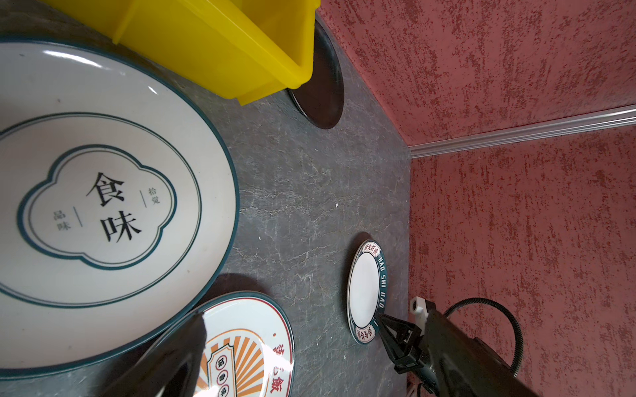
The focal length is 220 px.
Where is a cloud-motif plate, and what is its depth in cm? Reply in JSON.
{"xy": [103, 199], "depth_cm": 14.8}
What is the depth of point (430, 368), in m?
0.387
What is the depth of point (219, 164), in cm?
20.5
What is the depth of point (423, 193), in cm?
81.3
